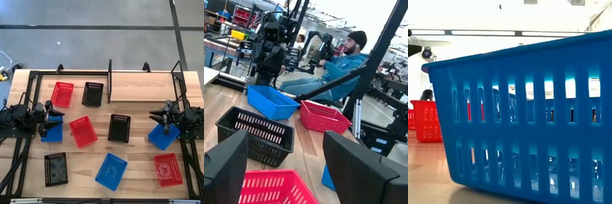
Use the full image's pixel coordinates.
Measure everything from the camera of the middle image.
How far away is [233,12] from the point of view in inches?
131.20

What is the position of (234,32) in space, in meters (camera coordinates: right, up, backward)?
(-0.806, 0.790, -2.155)

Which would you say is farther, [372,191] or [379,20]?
[379,20]

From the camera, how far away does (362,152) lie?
8.1 centimetres

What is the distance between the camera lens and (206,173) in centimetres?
5.6

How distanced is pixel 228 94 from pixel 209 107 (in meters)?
0.146

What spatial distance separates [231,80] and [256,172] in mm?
572

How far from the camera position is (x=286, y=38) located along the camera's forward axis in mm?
594

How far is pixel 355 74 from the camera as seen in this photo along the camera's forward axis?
0.757 metres

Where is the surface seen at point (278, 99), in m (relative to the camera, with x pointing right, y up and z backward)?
(-0.098, 0.010, -0.698)

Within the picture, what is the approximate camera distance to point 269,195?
30.3cm

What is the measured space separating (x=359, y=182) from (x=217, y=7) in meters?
3.975

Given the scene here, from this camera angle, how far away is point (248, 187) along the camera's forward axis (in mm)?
277

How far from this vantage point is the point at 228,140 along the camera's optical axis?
83 mm

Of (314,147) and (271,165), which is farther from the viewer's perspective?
(314,147)

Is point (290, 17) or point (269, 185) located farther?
point (290, 17)

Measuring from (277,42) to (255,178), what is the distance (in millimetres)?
418
